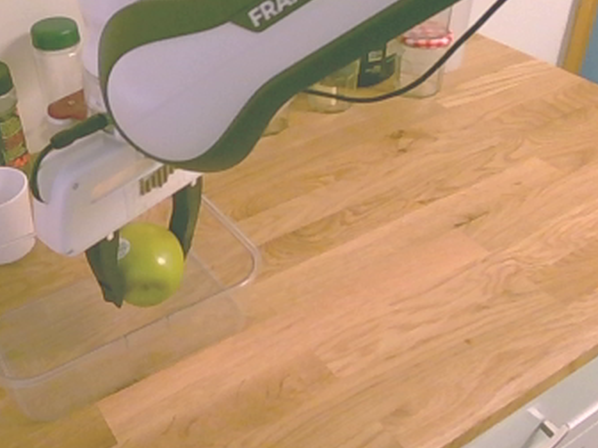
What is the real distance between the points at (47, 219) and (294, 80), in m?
0.246
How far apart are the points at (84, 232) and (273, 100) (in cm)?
22.9
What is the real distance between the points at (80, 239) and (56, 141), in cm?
8.1
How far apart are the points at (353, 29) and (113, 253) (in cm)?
32.1
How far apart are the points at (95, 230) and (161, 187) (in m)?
0.069
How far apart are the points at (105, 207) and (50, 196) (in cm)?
4.7
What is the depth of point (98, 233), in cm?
52.9
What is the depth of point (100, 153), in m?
0.494
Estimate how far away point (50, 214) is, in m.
0.496
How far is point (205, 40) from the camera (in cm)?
33.0
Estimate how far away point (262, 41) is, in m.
0.321
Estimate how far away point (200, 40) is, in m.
0.331
